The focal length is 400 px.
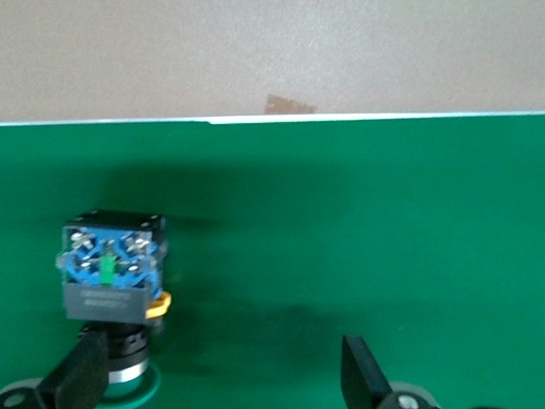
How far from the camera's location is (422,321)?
0.19 m

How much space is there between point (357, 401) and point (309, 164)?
91 mm

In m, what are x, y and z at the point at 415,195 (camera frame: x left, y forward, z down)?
(-0.062, 0.176, -0.004)

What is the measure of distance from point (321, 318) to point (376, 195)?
6.1 cm

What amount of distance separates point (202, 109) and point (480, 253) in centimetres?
16.3

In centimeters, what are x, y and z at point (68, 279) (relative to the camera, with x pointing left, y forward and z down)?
(8.0, 15.3, 2.9)

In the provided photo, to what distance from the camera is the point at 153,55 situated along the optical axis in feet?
0.74

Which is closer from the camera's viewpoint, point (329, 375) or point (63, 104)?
point (329, 375)

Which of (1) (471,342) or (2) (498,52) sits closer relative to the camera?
(1) (471,342)

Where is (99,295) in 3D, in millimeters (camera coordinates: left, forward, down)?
(67, 152, 35)

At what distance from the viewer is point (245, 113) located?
0.768ft

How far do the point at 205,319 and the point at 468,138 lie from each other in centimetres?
13.9

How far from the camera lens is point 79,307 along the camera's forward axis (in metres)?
0.15

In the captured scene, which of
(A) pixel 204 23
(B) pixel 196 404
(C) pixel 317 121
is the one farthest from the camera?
(A) pixel 204 23

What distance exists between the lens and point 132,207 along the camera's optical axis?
0.17 meters

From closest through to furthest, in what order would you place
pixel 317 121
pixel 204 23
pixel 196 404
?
pixel 317 121 < pixel 196 404 < pixel 204 23

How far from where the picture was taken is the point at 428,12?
227mm

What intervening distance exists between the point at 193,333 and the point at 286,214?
7.0 centimetres

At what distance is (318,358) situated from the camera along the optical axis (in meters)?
0.19

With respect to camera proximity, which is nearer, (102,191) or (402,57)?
(102,191)

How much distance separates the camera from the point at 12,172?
0.16 metres

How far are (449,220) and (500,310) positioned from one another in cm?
5.1

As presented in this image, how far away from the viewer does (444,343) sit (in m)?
0.19
